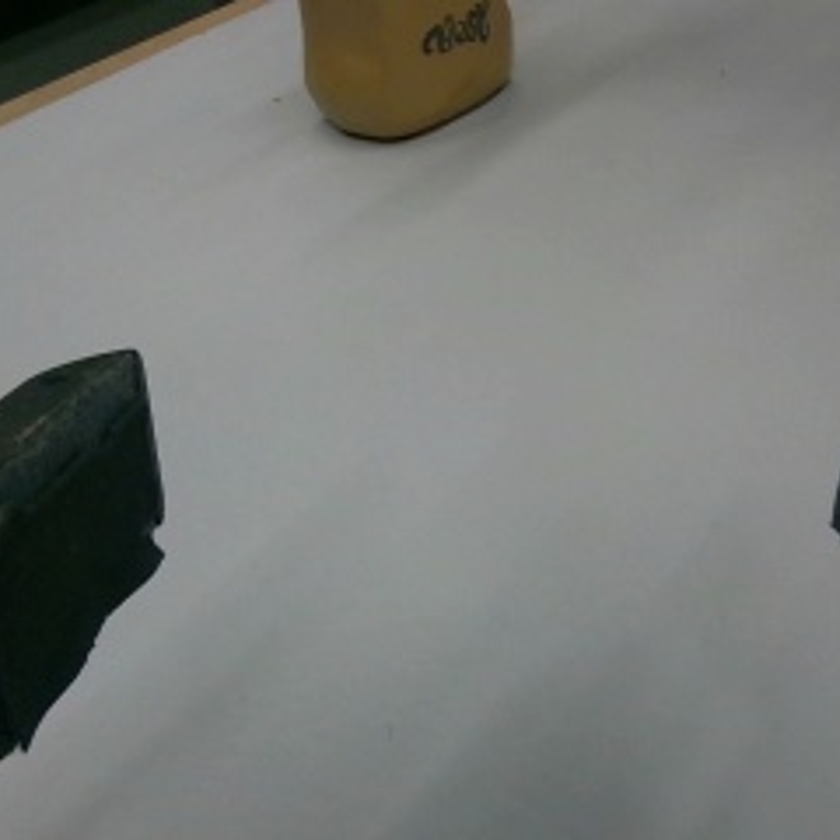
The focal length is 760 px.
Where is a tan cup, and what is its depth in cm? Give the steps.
Pixel: (404, 57)
Endpoints: (306, 70), (509, 70)
Size in the image = 509 - 306 = 203 px
Actual size ≈ 7.9 cm
Distance = focal length × actual size / size in the image = 760 × 7.9 / 203 = 29.6 cm
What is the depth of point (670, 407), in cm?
17.8
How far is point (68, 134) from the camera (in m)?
0.355
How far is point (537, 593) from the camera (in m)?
0.149
